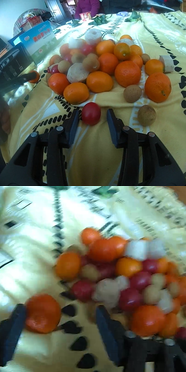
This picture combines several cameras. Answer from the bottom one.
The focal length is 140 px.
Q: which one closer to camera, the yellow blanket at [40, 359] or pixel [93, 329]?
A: Pretty sure it's the yellow blanket at [40, 359].
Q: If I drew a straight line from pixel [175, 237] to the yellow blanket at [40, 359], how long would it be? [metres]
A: ~0.596 m
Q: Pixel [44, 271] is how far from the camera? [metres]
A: It's 0.161 m away.
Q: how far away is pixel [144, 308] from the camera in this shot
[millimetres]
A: Maybe 154 mm.
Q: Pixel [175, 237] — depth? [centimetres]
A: About 49.1 cm from the camera.
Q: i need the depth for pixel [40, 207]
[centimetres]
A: That's 27.0 cm.
